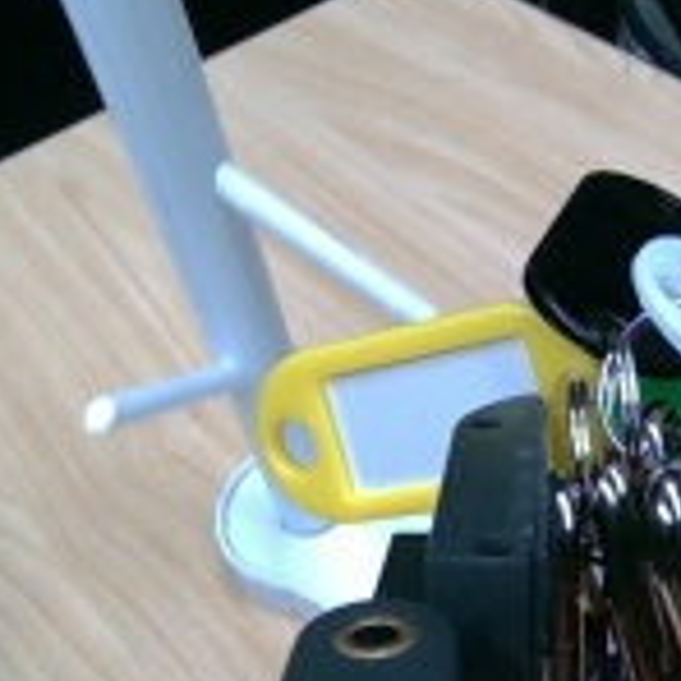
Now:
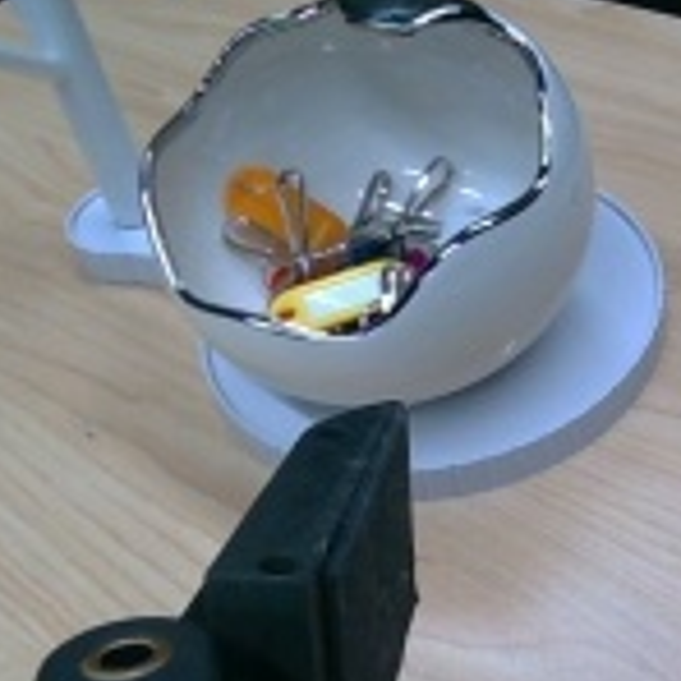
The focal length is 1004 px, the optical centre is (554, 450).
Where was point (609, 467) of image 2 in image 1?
out of view
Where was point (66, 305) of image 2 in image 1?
[199, 628]
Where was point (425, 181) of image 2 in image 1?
out of view
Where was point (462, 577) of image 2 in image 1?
out of view
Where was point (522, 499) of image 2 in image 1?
out of view
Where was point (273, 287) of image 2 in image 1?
out of view
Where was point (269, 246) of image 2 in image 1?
out of view
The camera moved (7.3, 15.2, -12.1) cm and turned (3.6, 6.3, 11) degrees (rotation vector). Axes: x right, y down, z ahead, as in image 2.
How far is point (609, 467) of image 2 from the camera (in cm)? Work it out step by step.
Match in image 1: out of view, so can't triangulate
Depth ≈ 32.5 cm
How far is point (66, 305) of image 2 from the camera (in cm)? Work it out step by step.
Match in image 1: (199, 628)
Lens distortion: small
Corrected for the turn = (199, 628) rotated by (-3.6, -6.3, -11) degrees = (113, 783)
Disparity in y = 783 − 305 = 478 px
Pixels from centre = 783 − 450 = 333 px
Depth = (focal length × move down − pixels from centre × move ahead) ÷ disparity = (1004 × 15.2 − 333 × (-12.1)) ÷ 478 = (15260.8 − (-4029.3)) ÷ 478 = 19290.1 ÷ 478 = 40.4 cm
